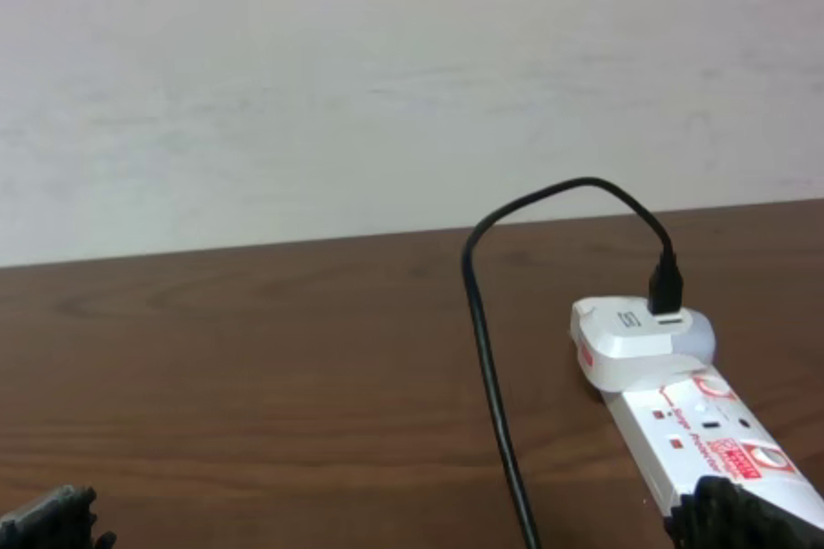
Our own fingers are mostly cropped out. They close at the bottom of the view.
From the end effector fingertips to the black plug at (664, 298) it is 291 mm.
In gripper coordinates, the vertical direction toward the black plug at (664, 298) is down.
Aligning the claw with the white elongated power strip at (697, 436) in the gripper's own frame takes 160 mm right and 101 mm down.
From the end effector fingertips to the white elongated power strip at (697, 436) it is 256 mm.
